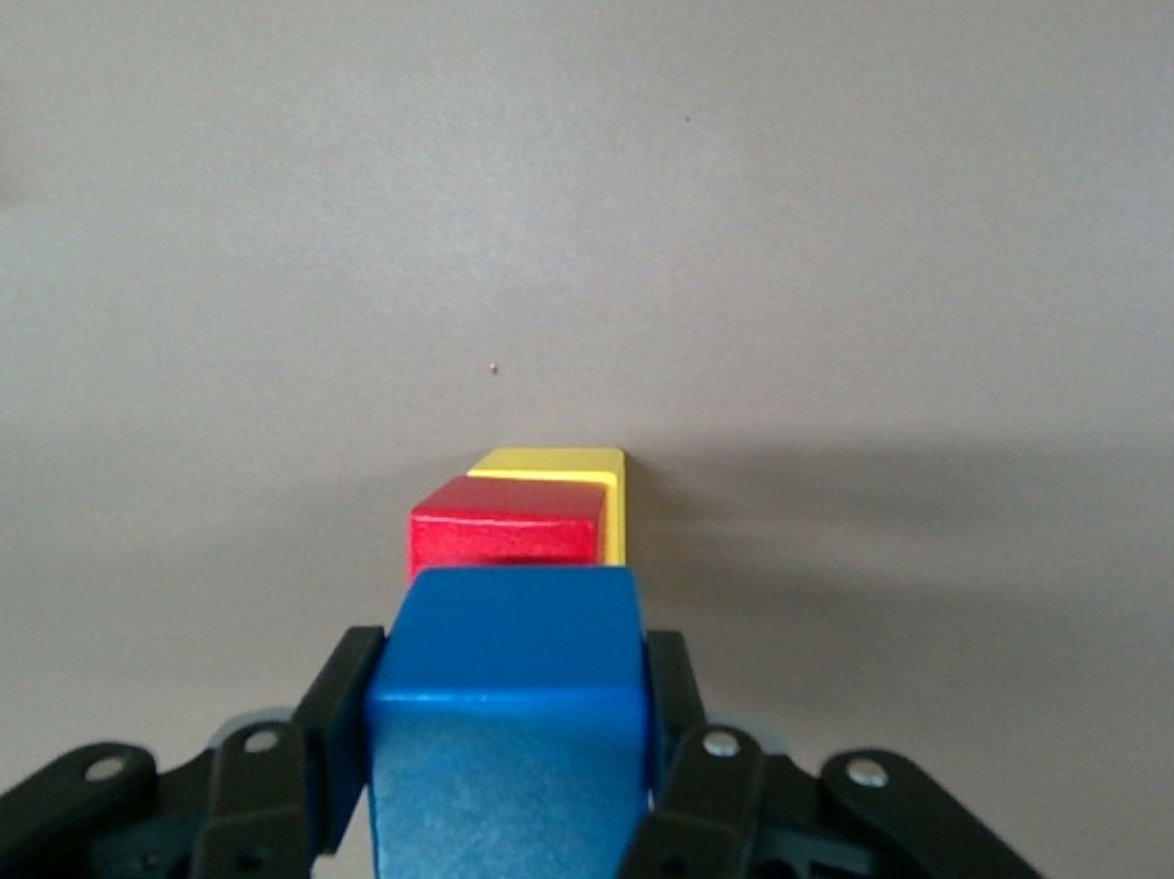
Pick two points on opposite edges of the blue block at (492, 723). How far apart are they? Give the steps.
Real size ≈ 4.5 cm
Edge pixels: (368, 723), (647, 723)
Apparent size = 647 − 368 = 279 px
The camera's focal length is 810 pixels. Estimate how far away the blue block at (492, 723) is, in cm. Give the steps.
Distance from the camera = focal length × real size / apparent size = 810 × 4.5 / 279 = 13.1 cm
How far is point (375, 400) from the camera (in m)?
0.307
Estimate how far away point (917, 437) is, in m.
0.288
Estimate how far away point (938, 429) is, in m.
0.287
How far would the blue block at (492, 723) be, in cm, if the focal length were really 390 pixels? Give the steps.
Distance from the camera = focal length × real size / apparent size = 390 × 4.5 / 279 = 6.3 cm
